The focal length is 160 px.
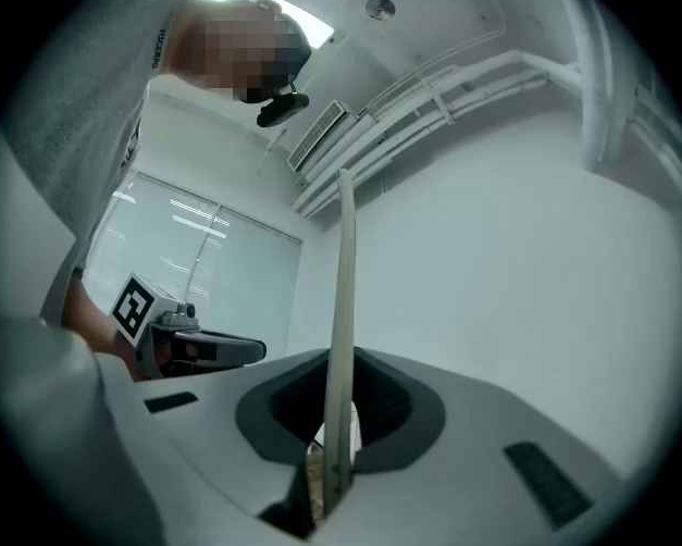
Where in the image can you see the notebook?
(343, 278)

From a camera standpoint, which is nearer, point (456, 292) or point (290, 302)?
point (456, 292)

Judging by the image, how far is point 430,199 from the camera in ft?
3.552

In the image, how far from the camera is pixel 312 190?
5.342 ft

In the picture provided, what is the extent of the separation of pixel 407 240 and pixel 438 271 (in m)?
0.346

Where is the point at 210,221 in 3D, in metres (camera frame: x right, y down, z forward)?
(-1.272, -0.496, 1.318)

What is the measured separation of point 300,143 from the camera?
4.275 feet

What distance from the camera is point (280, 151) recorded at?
1.945 meters

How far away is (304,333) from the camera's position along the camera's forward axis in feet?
5.643

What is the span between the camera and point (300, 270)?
1.852 metres

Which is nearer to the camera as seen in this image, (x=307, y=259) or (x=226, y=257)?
(x=226, y=257)

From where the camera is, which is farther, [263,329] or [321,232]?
[321,232]

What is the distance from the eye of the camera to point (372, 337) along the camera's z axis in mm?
1140

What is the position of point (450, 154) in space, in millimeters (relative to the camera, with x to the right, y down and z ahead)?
(881, -944, 994)

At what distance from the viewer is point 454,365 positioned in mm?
703

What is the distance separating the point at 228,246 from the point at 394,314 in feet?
5.177

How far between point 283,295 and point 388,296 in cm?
108.5

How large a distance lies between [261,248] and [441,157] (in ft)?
6.193
